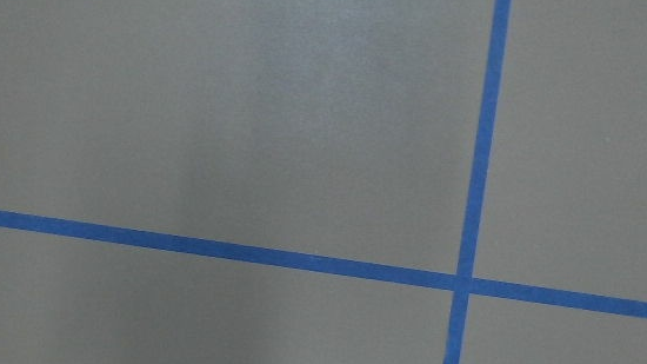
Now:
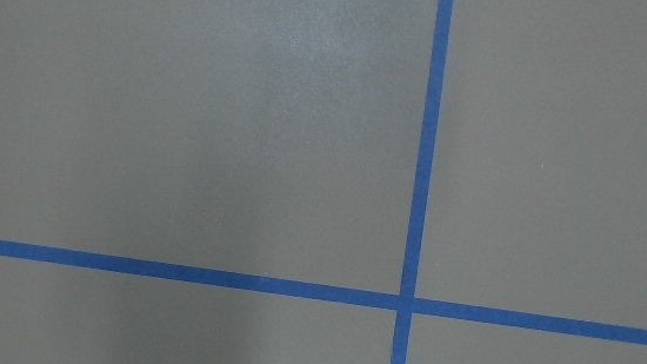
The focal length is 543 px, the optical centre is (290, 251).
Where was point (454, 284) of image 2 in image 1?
[514, 264]
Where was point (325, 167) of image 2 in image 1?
[379, 140]
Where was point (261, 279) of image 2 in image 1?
[311, 257]
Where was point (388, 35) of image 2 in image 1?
[447, 2]
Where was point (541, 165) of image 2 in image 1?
[608, 139]
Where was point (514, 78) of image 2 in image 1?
[580, 47]
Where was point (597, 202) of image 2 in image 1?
out of view
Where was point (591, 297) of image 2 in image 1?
out of view
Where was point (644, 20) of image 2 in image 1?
out of view
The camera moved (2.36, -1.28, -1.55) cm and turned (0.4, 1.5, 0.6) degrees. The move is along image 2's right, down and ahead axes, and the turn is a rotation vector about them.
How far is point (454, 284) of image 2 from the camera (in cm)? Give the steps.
In image 1: (514, 264)
Lens distortion: small
With the camera's turn undone = (514, 264) rotated by (-0.4, -1.5, -0.6) degrees = (498, 265)
Disparity in x = 498 − 454 = 44 px
Pixels from centre = 498 − 290 = 208 px
Depth = (focal length × move right − pixels from centre × move ahead) / disparity = (543 × 2.36 − 208 × (-1.55)) / 44 = (1281.48 − (-322.4)) / 44 = 1603.88 / 44 = 36.5 cm
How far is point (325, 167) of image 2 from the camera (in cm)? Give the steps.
In image 1: (379, 140)
Lens distortion: small
With the camera's turn undone = (379, 140) rotated by (-0.4, -1.5, -0.6) degrees = (363, 144)
Disparity in x = 363 − 325 = 38 px
Pixels from centre = 363 − 290 = 73 px
Depth = (focal length × move right − pixels from centre × move ahead) / disparity = (543 × 2.36 − 73 × (-1.55)) / 38 = (1281.48 − (-113.15)) / 38 = 1394.63 / 38 = 36.7 cm
